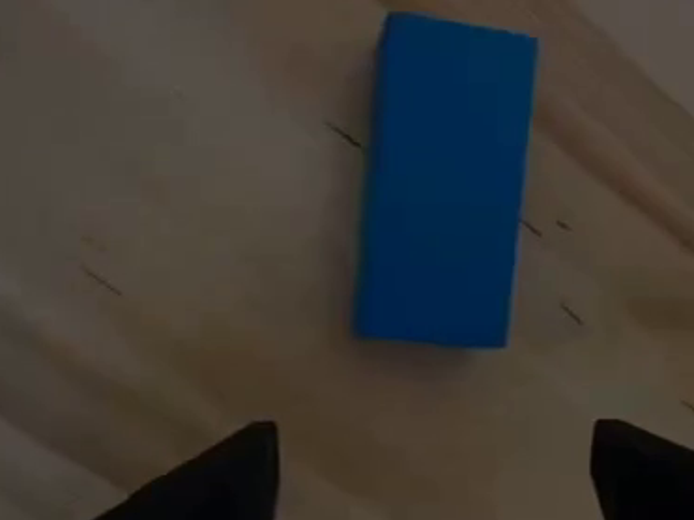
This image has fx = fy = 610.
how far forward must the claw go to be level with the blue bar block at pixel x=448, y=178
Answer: 0.015 meters in the pointing direction.
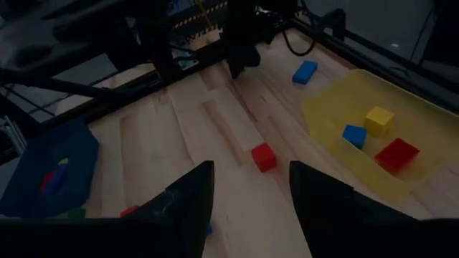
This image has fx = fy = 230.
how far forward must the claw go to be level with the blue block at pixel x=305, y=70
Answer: 0.414 meters in the pointing direction.
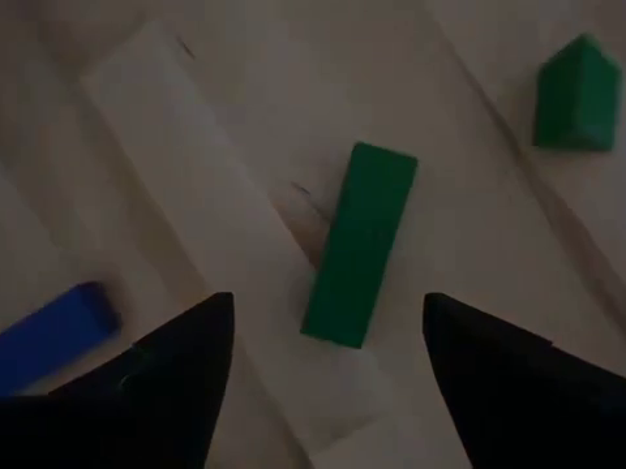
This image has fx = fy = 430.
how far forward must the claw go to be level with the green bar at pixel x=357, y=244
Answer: 0.050 meters in the pointing direction.
